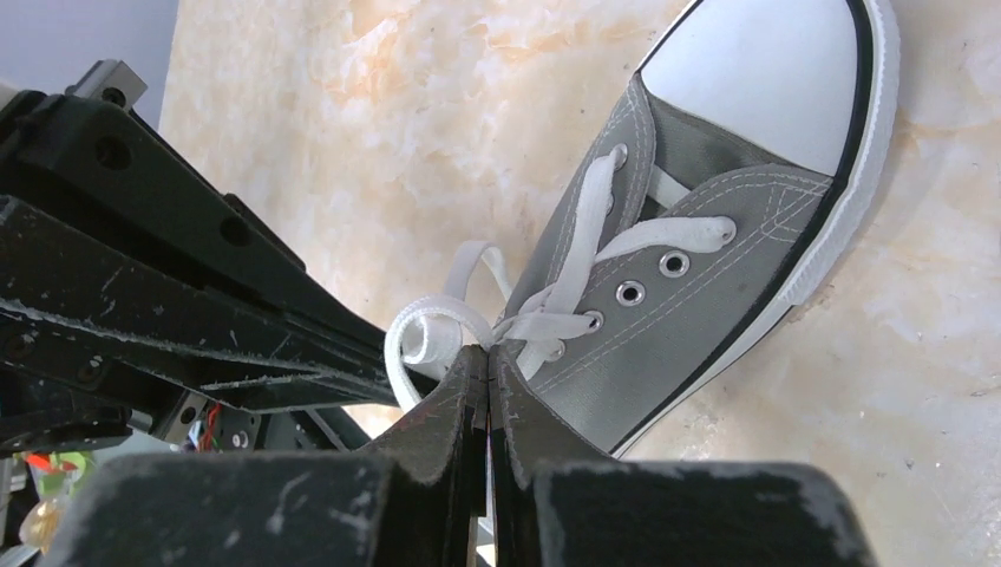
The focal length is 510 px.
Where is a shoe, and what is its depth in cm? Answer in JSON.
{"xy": [714, 206], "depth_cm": 15.2}
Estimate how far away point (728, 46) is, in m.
0.151
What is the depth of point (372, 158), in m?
0.324
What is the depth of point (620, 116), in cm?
17.4
